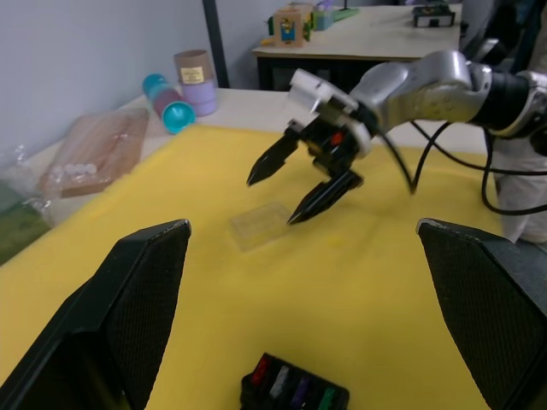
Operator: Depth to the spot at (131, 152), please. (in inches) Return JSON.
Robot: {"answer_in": 22.8}
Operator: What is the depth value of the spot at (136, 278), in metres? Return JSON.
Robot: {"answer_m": 0.066}
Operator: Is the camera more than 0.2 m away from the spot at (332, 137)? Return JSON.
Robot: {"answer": true}
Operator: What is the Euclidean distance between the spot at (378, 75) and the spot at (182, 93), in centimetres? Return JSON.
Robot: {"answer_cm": 47.2}
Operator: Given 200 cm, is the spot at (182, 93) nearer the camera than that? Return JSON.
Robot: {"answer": true}
